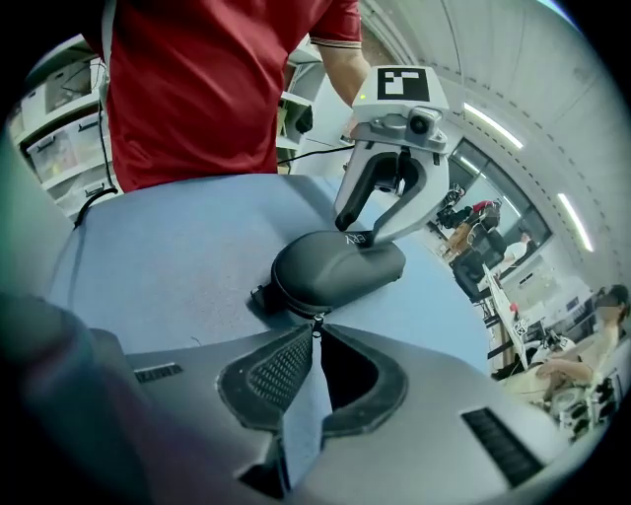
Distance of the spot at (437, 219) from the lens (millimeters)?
3294
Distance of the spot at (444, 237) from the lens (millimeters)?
3198
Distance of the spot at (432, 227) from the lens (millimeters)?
3387
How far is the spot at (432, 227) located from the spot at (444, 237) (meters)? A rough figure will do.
0.41
